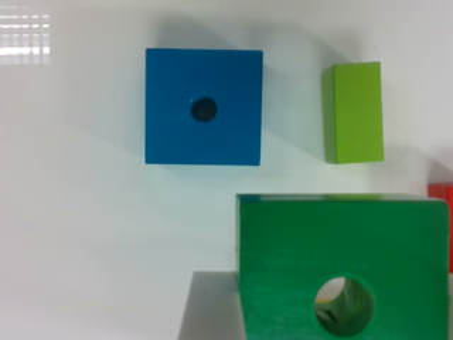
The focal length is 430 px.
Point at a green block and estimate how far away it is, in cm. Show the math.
Position in the image: (351, 85)
Endpoints: (350, 65), (355, 162)
Span in the image = √((355 - 350)² + (162 - 65)²) = 97 px
Physical span ≈ 5.8 cm
Distance = focal length · physical span / span in the image = 430 · 5.8 / 97 = 25.7 cm
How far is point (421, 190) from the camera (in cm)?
29.2
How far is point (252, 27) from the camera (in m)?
0.286
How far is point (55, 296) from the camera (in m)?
0.294
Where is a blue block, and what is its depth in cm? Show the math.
Position in the image: (205, 92)
Endpoints: (146, 106), (261, 108)
Span in the image = √((261 - 146)² + (108 - 106)²) = 115 px
Physical span ≈ 6.9 cm
Distance = focal length · physical span / span in the image = 430 · 6.9 / 115 = 25.8 cm
